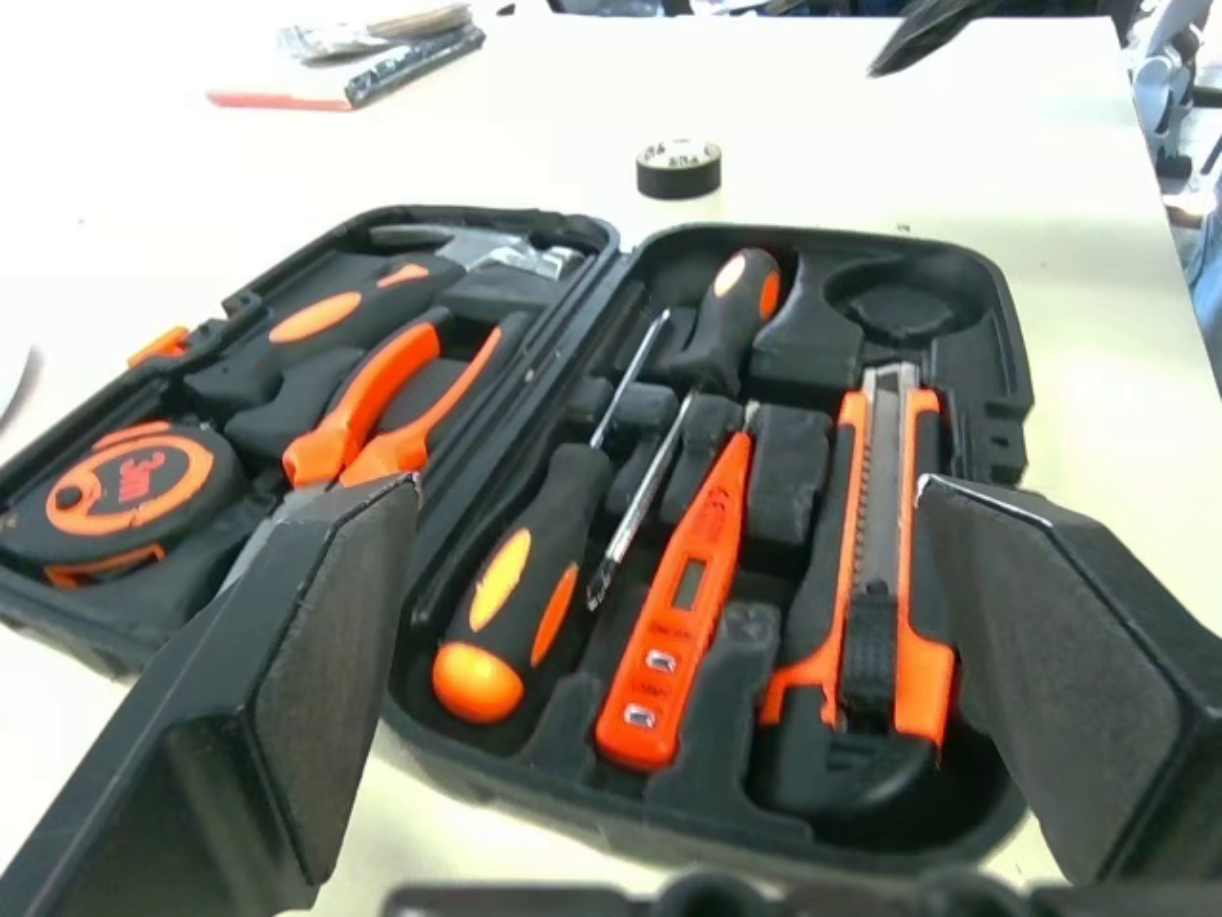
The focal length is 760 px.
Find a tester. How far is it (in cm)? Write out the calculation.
Pixel: (686, 593)
Edges: (657, 572), (726, 598)
Span in the image = √((726 - 657)² + (598 - 572)²) = 74 px
Real span ≈ 1.8 cm
Distance = focal length · real span / span in the image = 760 · 1.8 / 74 = 18.5 cm
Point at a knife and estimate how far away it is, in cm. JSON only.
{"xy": [875, 574], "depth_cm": 18.4}
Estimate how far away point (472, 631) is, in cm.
17.6
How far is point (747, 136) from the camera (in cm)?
44.4
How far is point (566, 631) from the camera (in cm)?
18.9
